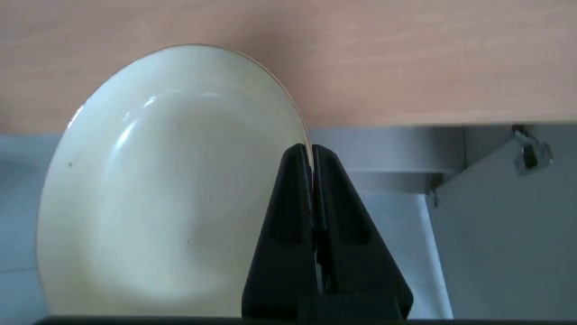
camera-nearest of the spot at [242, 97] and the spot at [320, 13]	spot at [242, 97]
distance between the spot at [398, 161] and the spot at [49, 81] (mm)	501
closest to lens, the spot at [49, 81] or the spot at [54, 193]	spot at [54, 193]
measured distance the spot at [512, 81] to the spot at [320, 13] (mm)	136
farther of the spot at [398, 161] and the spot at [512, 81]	spot at [398, 161]
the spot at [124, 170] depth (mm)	172
